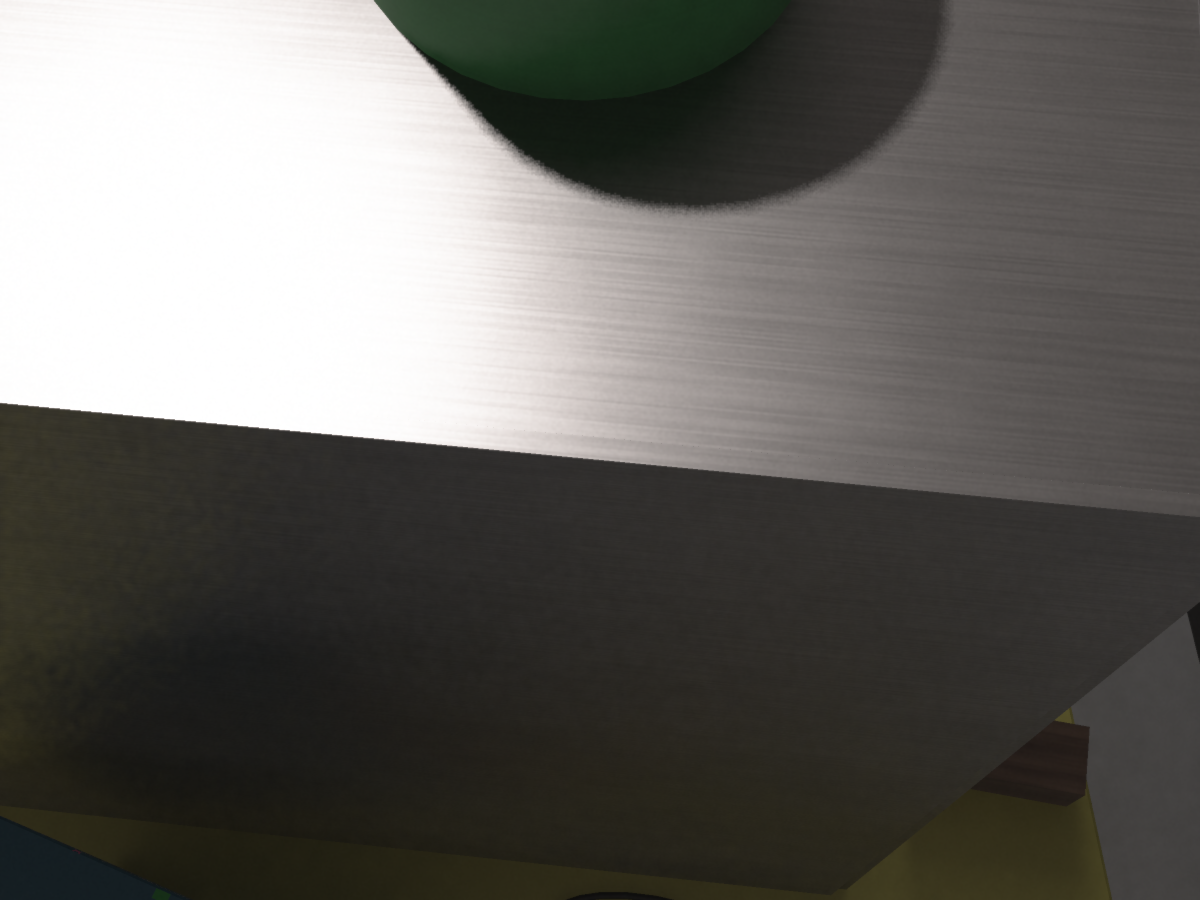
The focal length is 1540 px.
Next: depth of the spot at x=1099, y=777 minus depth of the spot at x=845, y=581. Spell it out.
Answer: One thousand one hundred forty-eight millimetres.
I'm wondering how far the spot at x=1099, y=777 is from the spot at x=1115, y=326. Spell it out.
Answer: One thousand two hundred eighty-eight millimetres.
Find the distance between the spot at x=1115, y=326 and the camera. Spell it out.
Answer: Two hundred sixty-three millimetres.
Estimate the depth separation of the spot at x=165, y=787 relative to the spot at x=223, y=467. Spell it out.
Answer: Three hundred seventy-four millimetres.
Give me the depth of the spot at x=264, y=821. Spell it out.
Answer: Seven hundred eighteen millimetres.
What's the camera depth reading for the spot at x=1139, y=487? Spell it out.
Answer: Two hundred fifty-two millimetres.
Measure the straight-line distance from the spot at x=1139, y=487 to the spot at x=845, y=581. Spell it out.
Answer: Sixty-six millimetres.
